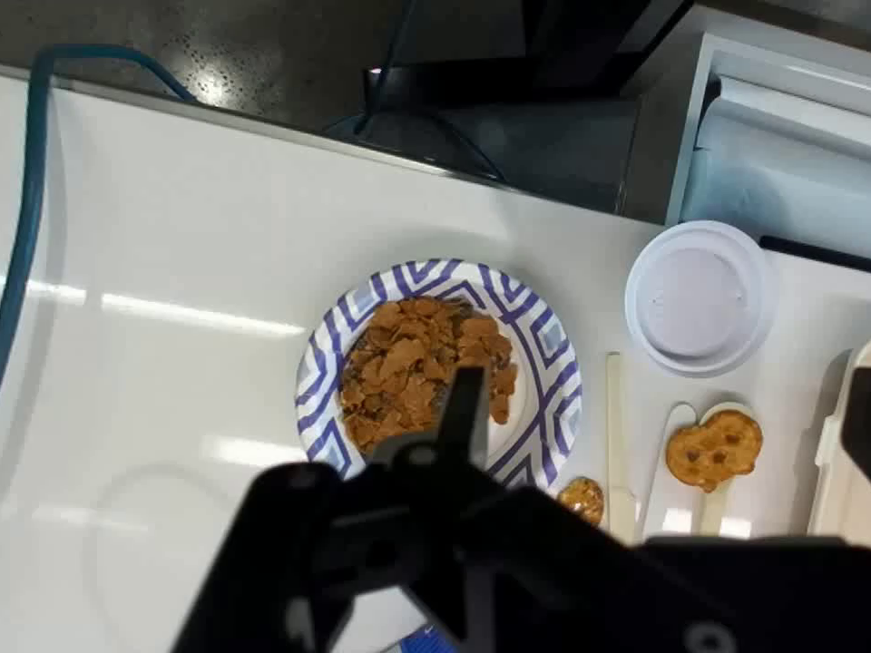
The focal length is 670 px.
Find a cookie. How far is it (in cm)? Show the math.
Location: (711, 450)
Endpoints: (672, 472), (759, 428)
Size in the image = sqrt((759 - 672)**2 + (472 - 428)**2) = 97 px
Physical size ~ 6.0 cm
Depth = focal length * physical size / size in the image = 670 * 6.0 / 97 = 41.4 cm
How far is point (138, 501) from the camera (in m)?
0.37
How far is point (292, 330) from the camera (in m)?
0.38
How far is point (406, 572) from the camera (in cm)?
11.6
